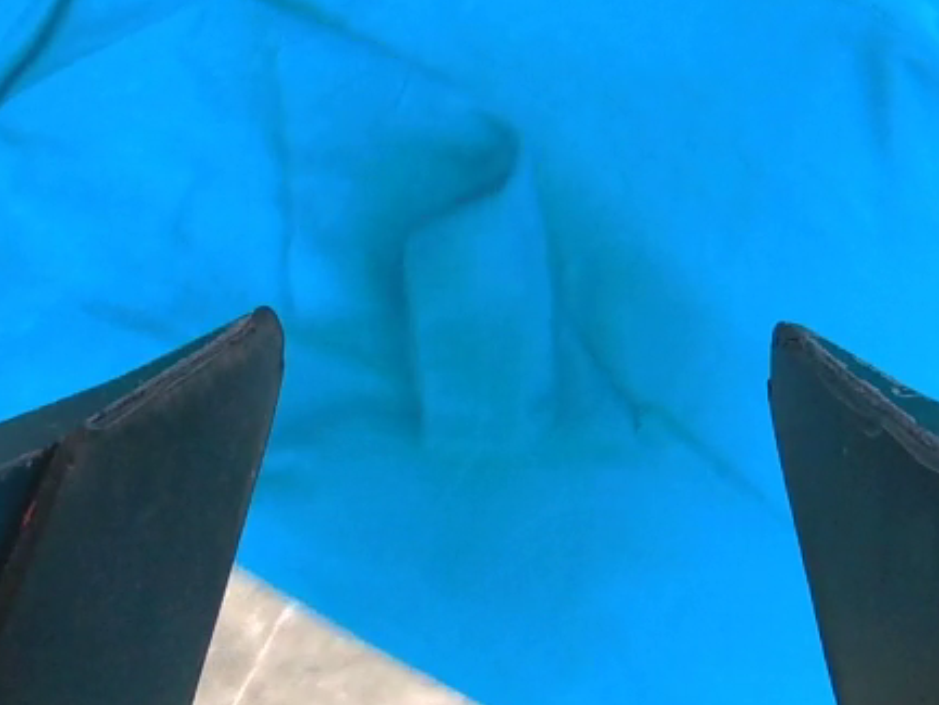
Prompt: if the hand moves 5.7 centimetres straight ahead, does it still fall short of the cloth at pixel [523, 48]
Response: Yes

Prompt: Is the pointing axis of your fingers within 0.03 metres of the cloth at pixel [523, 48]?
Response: No

